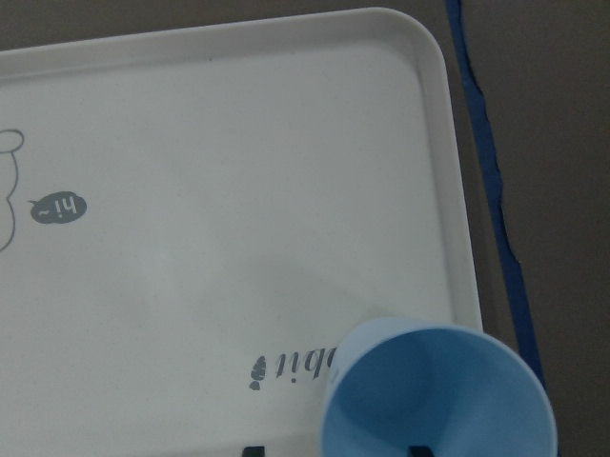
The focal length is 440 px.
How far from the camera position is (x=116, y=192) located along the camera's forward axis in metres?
0.229

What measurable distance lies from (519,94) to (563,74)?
0.087 ft

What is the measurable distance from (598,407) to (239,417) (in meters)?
0.185

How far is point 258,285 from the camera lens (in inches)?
8.97

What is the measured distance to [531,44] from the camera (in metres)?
0.237

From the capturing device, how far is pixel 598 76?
23.7 centimetres

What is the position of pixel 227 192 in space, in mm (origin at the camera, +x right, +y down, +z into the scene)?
(-41, -20, 230)

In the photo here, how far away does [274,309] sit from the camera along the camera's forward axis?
22.7 centimetres

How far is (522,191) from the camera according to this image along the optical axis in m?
0.233

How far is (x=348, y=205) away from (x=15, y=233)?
0.563ft

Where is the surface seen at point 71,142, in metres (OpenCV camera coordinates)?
(-0.121, -0.046, 0.230)

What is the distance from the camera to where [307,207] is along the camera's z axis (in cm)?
23.0

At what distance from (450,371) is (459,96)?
0.143 m

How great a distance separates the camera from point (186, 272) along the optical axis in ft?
0.746

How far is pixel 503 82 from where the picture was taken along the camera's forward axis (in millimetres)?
236

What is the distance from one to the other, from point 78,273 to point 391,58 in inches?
7.76

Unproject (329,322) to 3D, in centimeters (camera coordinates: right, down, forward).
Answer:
(1.2, 4.7, 22.7)

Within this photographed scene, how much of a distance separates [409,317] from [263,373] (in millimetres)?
80
